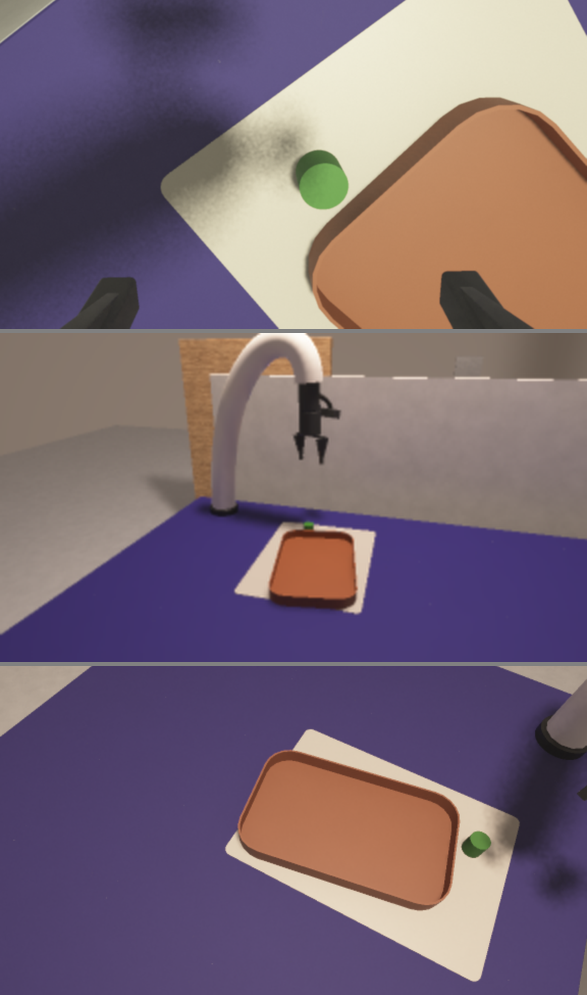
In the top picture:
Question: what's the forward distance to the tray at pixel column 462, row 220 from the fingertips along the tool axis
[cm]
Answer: Around 19.8 cm.

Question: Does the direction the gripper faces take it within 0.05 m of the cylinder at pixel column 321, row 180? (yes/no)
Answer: Yes.

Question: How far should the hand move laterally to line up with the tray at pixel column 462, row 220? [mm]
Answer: 121 mm right.

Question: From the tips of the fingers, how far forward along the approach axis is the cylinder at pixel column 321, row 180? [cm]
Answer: Around 16.7 cm.

